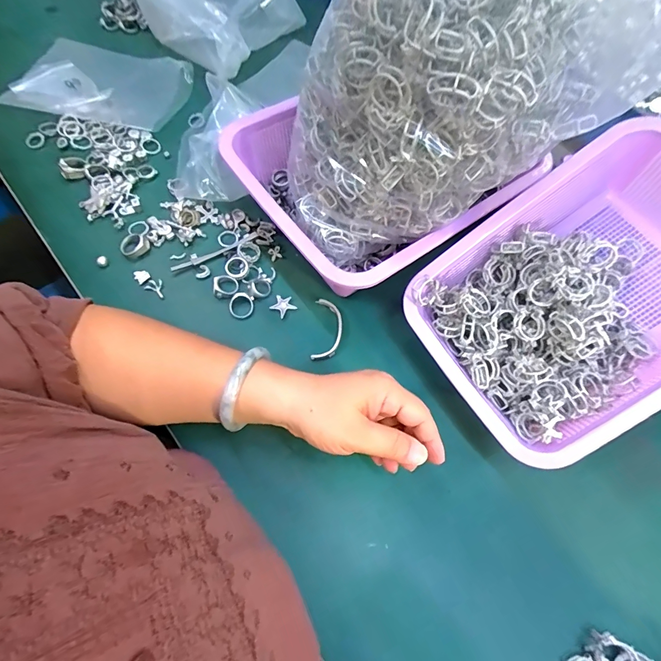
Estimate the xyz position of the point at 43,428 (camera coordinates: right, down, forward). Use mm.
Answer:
(-157, 54, 214)

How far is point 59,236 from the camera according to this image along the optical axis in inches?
15.61

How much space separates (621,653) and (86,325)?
47.2 centimetres

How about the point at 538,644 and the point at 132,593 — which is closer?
the point at 132,593

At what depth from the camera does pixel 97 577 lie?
17.5 centimetres

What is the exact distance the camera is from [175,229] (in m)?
0.414

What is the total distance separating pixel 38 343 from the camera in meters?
0.254

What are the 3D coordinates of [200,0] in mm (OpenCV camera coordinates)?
(-183, -463, 547)

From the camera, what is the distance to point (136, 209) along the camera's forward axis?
42.1cm

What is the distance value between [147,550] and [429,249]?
0.298 meters

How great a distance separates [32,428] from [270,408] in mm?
135

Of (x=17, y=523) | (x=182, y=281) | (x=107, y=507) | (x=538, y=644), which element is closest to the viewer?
(x=17, y=523)

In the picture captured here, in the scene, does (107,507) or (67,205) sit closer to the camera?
(107,507)

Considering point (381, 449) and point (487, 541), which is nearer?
point (381, 449)

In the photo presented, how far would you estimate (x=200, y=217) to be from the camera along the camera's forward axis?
0.427 m

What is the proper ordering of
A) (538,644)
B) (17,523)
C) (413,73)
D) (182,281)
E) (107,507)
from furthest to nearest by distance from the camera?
(182,281)
(538,644)
(413,73)
(107,507)
(17,523)

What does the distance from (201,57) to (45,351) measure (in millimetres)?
496

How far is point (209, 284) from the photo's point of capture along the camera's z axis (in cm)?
39.8

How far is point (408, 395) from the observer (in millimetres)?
282

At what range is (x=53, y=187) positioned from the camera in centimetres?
42.1

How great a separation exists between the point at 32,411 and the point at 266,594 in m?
0.178

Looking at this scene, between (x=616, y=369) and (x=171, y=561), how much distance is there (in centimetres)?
36.1

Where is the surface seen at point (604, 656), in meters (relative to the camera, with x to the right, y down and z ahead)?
(0.201, 0.240, 0.287)
